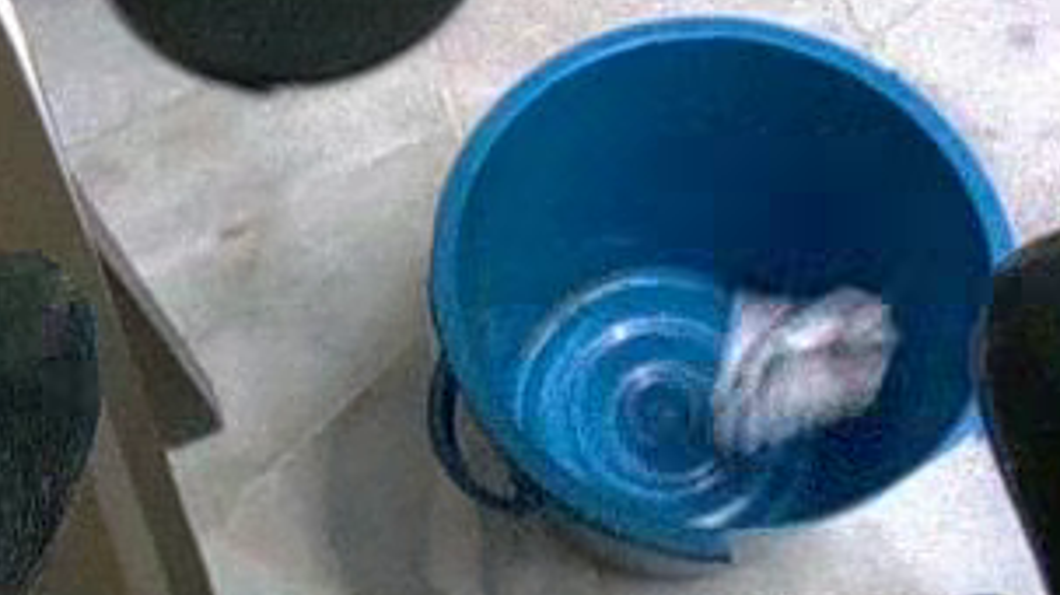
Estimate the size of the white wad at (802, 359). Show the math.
Physical span ≈ 7.3 cm
Edge pixels: (800, 304), (805, 437)
Span in pixels = √((805 − 800)² + (437 − 304)²) = 133 px
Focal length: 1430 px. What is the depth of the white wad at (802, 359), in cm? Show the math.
Depth = focal length × physical span ÷ span in pixels = 1430 × 7.3 ÷ 133 = 78.5 cm
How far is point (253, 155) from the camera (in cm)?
94.1
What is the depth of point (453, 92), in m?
0.954
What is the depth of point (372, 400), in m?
0.878
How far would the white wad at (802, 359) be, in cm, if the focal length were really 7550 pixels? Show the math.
Depth = focal length × physical span ÷ span in pixels = 7550 × 7.3 ÷ 133 = 414.4 cm
